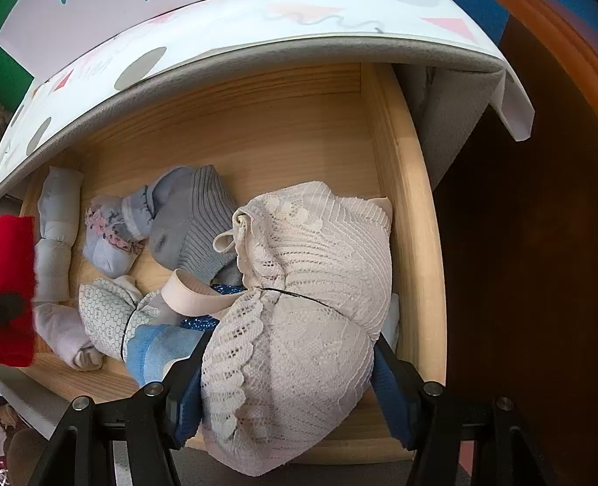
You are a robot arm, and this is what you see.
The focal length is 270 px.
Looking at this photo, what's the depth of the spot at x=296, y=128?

Approx. 0.239m.

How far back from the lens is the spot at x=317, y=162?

Approx. 0.227m.

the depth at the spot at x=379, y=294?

Approx. 0.106m.

